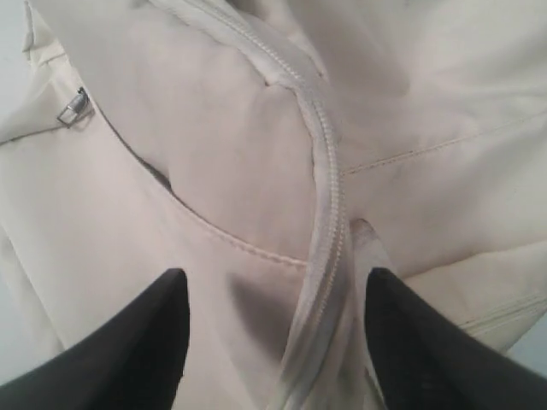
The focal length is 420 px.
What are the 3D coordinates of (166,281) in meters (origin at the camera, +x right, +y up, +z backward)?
(-0.027, -0.024, -0.106)

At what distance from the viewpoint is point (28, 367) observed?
0.735 feet

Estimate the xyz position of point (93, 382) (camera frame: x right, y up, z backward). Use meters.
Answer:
(-0.028, -0.031, -0.066)

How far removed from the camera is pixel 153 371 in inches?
3.54

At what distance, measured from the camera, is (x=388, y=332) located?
0.332 ft

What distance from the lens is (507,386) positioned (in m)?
0.064

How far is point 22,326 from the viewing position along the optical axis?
0.233 m

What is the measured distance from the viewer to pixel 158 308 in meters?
0.093

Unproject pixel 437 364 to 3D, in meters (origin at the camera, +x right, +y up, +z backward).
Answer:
(0.029, -0.031, -0.074)

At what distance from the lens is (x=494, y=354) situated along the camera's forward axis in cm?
7.5

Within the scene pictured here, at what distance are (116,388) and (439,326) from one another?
61 millimetres

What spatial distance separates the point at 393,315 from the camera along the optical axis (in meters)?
0.097

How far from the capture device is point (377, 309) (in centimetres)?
10.9
